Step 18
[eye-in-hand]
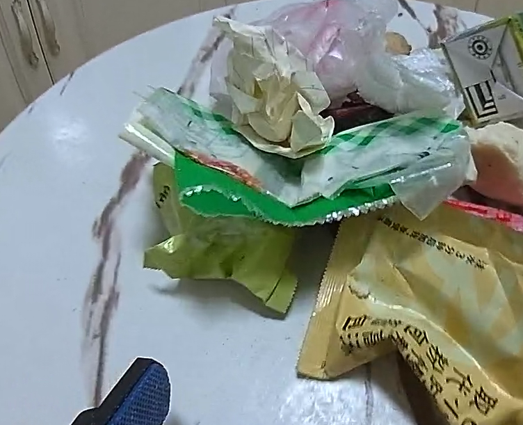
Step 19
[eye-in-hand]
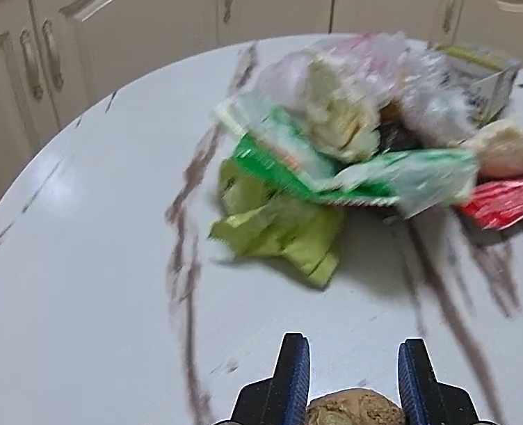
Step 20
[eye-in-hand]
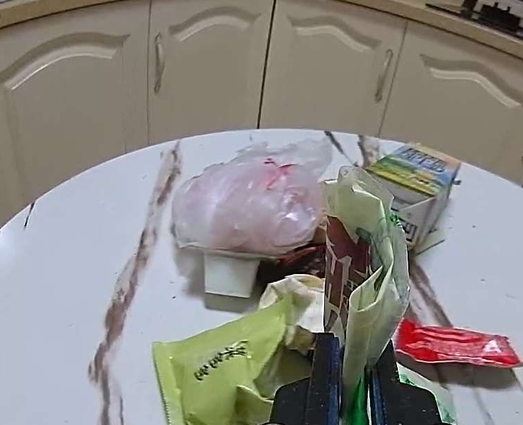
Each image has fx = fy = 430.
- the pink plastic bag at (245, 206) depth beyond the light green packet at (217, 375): 6.2 centimeters
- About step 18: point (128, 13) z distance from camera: 77.7 centimeters
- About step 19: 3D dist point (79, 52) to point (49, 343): 74.7 centimeters
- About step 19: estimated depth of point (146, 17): 84.0 centimeters
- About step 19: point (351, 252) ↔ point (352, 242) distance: 0.7 centimeters
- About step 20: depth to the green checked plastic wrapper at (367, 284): 10.6 centimeters
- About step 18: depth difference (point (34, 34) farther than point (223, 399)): 49.6 centimeters
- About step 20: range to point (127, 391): 20.1 centimeters
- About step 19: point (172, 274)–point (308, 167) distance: 8.5 centimeters
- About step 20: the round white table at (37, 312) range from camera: 23.5 centimeters
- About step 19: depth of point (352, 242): 22.5 centimeters
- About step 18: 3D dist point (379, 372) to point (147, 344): 10.4 centimeters
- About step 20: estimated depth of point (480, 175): 41.0 centimeters
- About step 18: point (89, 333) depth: 19.6 centimeters
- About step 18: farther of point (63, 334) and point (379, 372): Point (63, 334)
